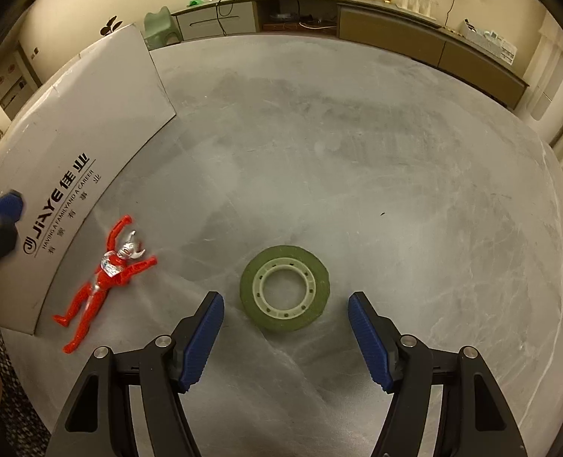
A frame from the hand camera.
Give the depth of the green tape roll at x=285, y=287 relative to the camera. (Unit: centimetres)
12.6 cm
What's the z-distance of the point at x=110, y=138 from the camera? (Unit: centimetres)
15.2 cm
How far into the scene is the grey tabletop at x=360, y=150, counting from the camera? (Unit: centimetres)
16.6 cm
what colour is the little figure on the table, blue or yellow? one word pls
red
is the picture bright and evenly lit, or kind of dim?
it's kind of dim, with a soft sheen of light on the table.
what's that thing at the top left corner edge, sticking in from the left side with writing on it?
a white box with black lettering
